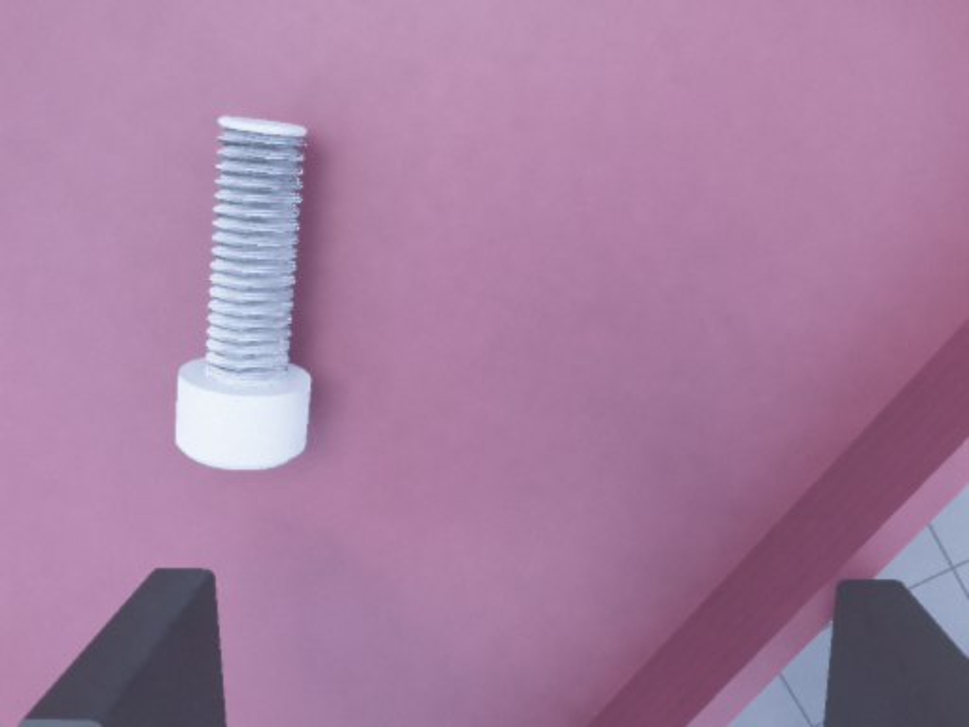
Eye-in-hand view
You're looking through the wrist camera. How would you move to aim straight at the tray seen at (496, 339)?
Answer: Left: 0.4 centimetres and up: 3.8 centimetres
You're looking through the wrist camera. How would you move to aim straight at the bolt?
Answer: Left: 3.8 centimetres and up: 4.5 centimetres
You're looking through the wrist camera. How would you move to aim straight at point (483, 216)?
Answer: Left: 0.6 centimetres and up: 5.7 centimetres
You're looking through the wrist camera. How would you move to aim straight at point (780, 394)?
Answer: Right: 3.9 centimetres and up: 3.1 centimetres
